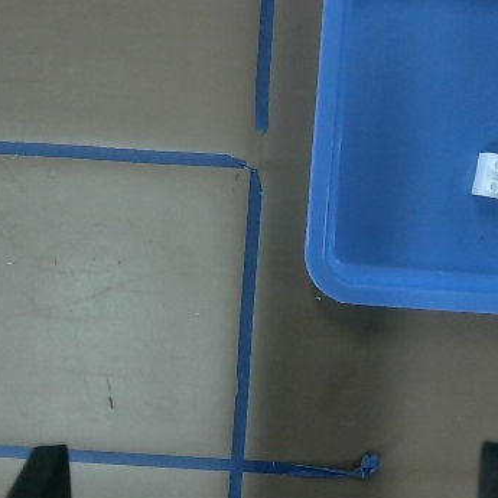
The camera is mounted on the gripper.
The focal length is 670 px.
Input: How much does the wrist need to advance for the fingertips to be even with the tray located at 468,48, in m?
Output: 0.364m
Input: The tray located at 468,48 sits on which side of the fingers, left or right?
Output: right
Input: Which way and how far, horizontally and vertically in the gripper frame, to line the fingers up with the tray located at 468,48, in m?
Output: 0.167m right and 0.140m up
